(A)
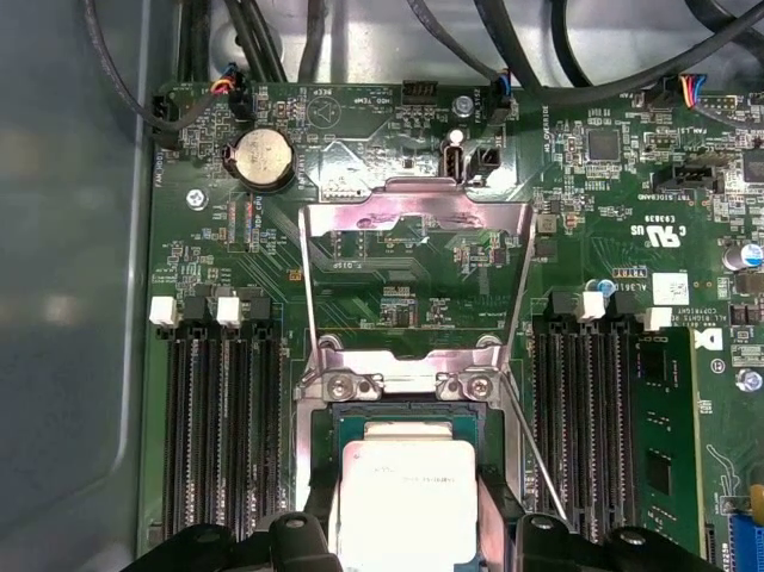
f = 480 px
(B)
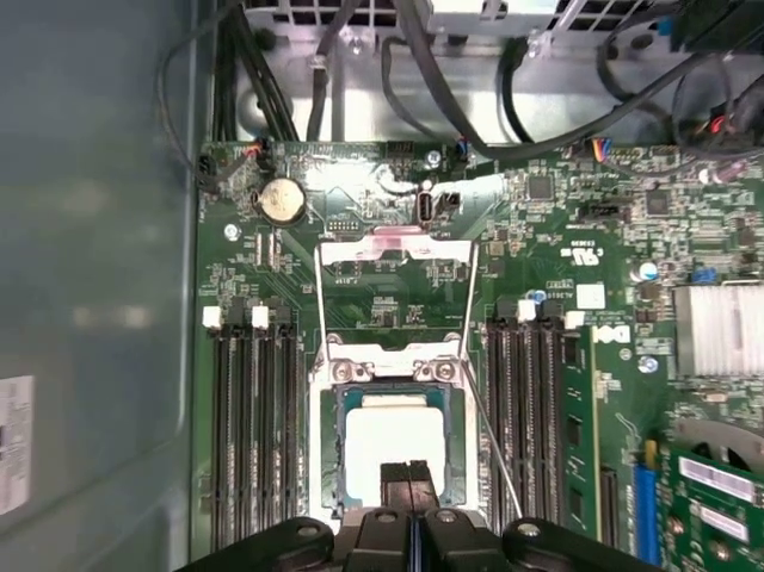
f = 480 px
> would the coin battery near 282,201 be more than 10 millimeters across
Yep
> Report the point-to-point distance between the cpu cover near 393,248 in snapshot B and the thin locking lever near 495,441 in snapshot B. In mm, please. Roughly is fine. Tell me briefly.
Best guess: 100 millimeters.
